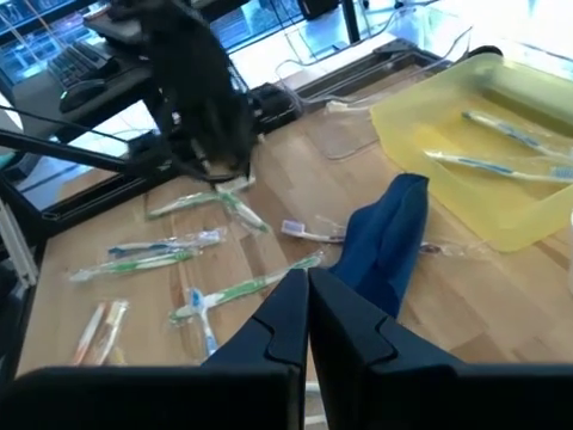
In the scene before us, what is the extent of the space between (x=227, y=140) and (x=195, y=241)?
19.2 cm

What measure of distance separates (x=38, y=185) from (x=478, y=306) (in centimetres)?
326.6

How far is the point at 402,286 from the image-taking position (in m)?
0.367

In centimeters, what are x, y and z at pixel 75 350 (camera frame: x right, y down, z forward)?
(-25.3, 16.3, 45.4)

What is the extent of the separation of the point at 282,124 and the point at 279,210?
0.725 feet

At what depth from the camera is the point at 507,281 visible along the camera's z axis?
360 millimetres

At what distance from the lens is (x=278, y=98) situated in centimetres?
71.7

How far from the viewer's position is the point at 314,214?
1.643 ft

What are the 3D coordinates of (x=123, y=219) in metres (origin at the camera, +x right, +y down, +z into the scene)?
(-0.268, 0.007, 0.627)

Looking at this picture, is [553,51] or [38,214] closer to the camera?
[38,214]

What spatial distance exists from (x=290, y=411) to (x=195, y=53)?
0.318m

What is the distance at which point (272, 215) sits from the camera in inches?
20.60

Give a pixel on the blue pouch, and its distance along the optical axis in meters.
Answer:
(387, 245), 0.389 meters

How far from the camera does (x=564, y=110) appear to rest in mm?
454

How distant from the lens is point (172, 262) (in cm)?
51.4

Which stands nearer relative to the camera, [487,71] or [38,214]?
[487,71]

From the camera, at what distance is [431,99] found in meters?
0.541

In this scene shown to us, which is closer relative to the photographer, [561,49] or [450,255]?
[450,255]
